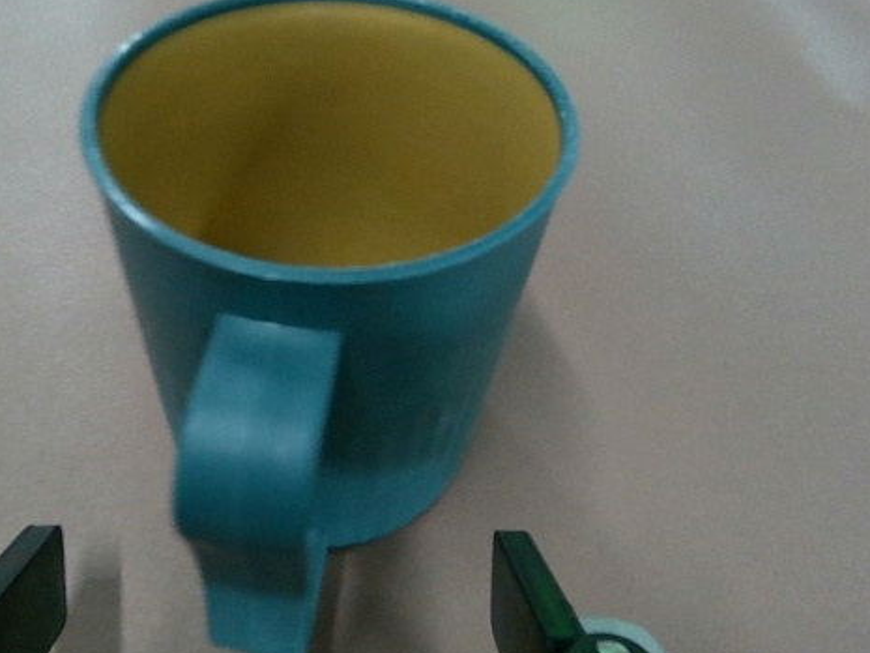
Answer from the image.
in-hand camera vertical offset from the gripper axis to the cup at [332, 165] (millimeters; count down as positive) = -85
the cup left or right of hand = right
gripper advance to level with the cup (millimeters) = 13
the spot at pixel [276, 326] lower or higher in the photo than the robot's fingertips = higher
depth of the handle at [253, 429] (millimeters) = 92
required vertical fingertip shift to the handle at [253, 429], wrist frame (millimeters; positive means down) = -48
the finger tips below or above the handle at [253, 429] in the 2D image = below
